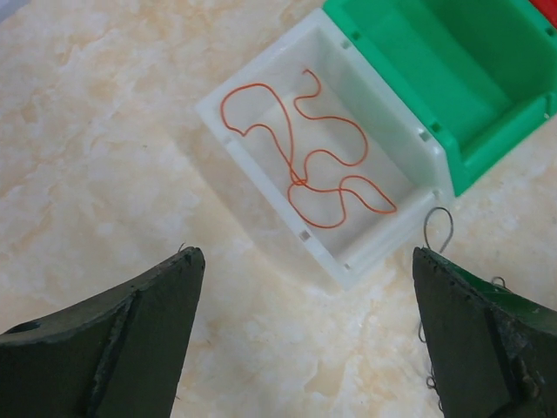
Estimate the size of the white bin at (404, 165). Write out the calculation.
Actual size ≈ 18.2 cm
Edges: (256, 56), (407, 238)
Size in pixels = √((407 − 256)² + (238 − 56)²) = 236 px
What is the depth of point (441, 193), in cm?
29.7
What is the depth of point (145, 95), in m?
0.35
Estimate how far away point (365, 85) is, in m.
0.28
